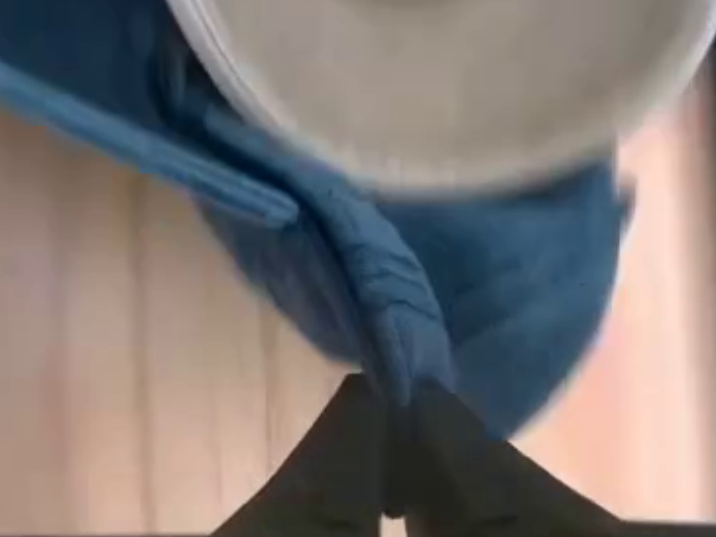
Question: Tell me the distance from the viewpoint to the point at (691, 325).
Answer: 26.1 centimetres

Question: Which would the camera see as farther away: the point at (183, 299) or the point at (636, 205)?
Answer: the point at (636, 205)

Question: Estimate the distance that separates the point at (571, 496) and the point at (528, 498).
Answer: 0.5 centimetres

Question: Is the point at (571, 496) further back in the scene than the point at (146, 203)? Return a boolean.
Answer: false

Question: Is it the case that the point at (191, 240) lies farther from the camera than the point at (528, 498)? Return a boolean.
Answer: true

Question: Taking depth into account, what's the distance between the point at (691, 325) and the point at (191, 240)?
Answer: 19.9 centimetres

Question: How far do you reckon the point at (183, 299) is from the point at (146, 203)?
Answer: 3.4 centimetres

